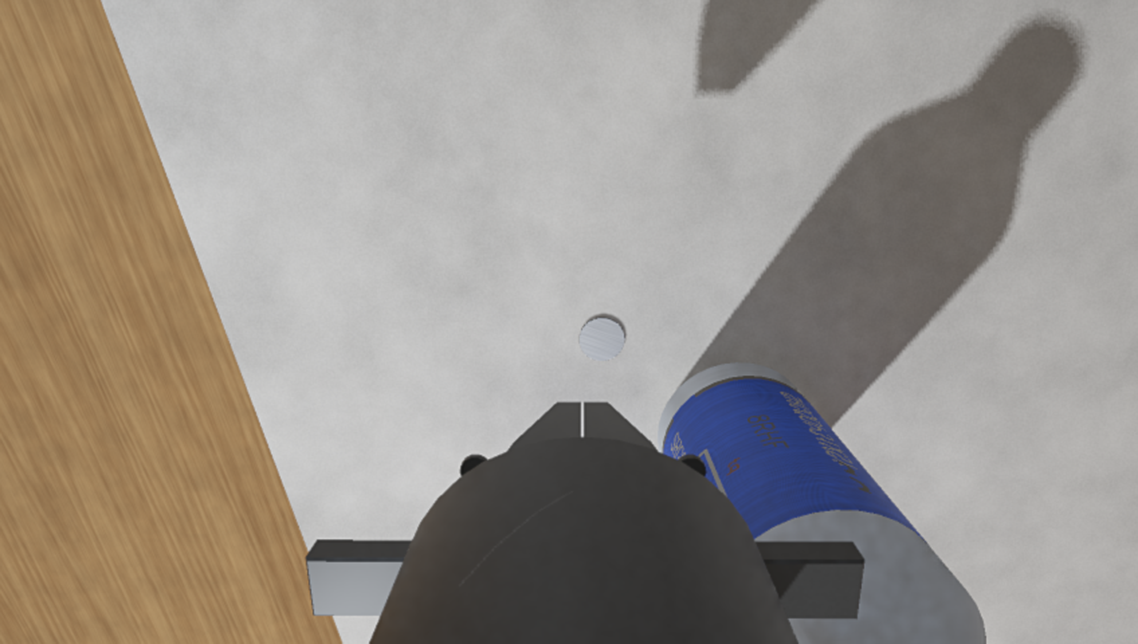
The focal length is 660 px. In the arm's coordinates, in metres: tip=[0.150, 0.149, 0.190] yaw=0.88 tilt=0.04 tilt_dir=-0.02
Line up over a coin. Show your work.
Coin: pixel (601, 338)
Going straight down, the gripper lands at: (574, 307)
Error right in the picture ~ 0.011 m
Error up in the picture ~ -0.013 m
Picture right, in the arm's axes = (cos(yaw), sin(yaw)) = (cos(0.88), sin(0.88)) = (0.637, 0.771)
Picture up, in the arm's axes = (-sin(yaw), cos(yaw)) = (-0.771, 0.637)
Move = error right * picture right + error up * picture up = 0.011 * (0.637, 0.771) + (-0.013) * (-0.771, 0.637) = (0.017, 0.000) m
New position = tip + move = (0.150, 0.149) + (0.017, 0.000) = (0.167, 0.149) m
Distance to move = sqrt(0.017**2 + 0.000**2) = 0.017 m
Lined up to begin with (within 0.02 m)? 0.017 < 0.02, so yes
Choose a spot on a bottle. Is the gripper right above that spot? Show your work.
Bottle: pixel (816, 503)
Going straight down, the gripper lands at: (574, 307)
Error right in the picture ~ 0.064 m
Error up in the picture ~ -0.026 m
Picture right, in the arm's axes = (cos(yaw), sin(yaw)) = (cos(0.88), sin(0.88)) = (0.637, 0.771)
Picture up, in the arm's axes = (-sin(yaw), cos(yaw)) = (-0.771, 0.637)
Move = error right * picture right + error up * picture up = 0.064 * (0.637, 0.771) + (-0.026) * (-0.771, 0.637) = (0.061, 0.033) m
New position = tip + move = (0.150, 0.149) + (0.061, 0.033) = (0.211, 0.182) m
Distance to move = sqrt(0.061**2 + 0.033**2) = 0.069 m
Lined up (within 0.02 m)? 0.069 >= 0.02, so no
